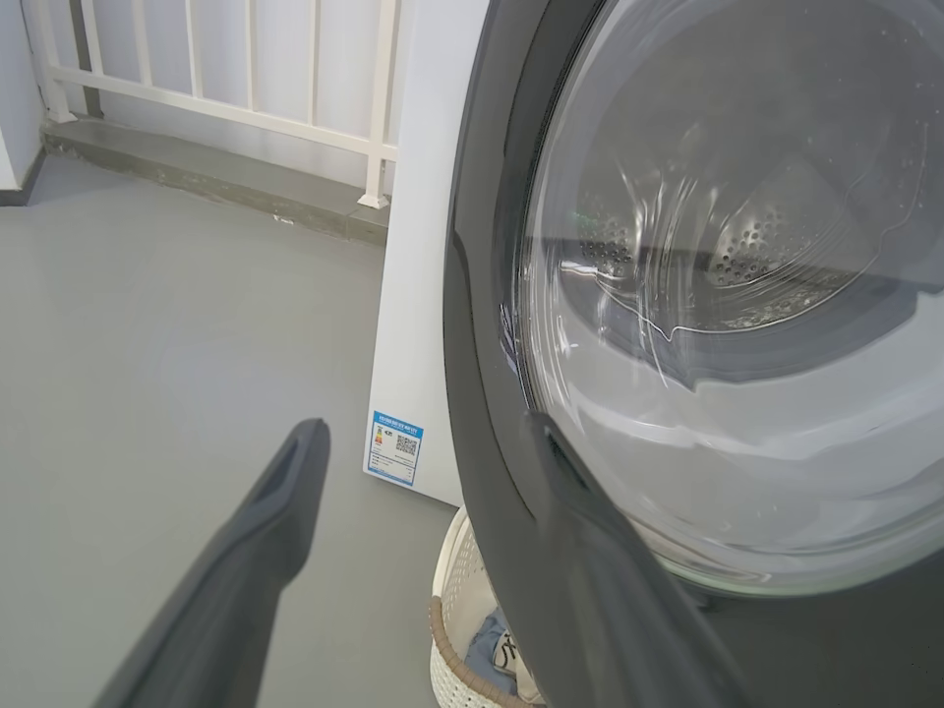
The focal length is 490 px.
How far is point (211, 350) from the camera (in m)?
0.785
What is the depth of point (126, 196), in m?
1.191
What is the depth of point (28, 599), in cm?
45.0
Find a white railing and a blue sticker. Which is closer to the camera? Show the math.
White railing: at (222, 108), depth ≈ 119.2 cm
Blue sticker: at (396, 447), depth ≈ 57.8 cm
Compare the depths: 57.8 < 119.2
Answer: blue sticker
